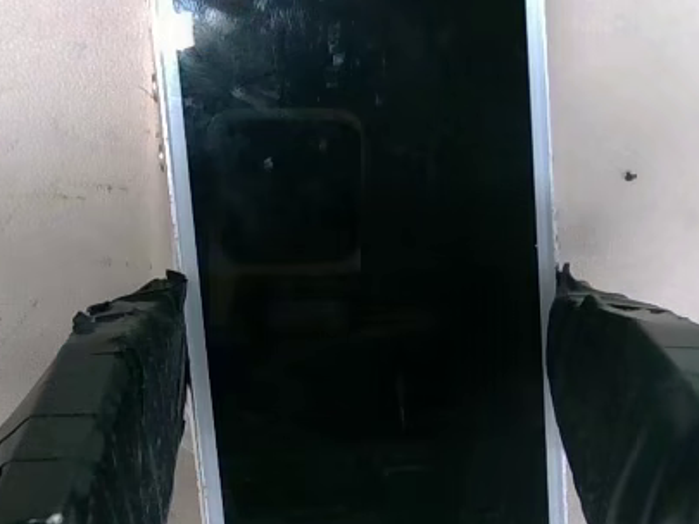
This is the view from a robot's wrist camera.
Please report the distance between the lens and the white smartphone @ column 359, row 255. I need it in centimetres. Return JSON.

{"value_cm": 9.5}

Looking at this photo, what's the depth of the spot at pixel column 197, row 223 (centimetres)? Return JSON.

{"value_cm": 9.3}

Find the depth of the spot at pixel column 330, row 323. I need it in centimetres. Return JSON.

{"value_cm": 9.5}

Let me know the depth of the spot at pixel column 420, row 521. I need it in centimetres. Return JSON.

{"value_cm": 10.0}

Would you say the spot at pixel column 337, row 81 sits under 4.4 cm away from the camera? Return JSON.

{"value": false}

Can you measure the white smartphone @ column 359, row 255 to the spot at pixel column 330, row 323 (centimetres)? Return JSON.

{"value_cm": 1.0}

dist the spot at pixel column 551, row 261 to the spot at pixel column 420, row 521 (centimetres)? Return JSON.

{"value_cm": 4.2}

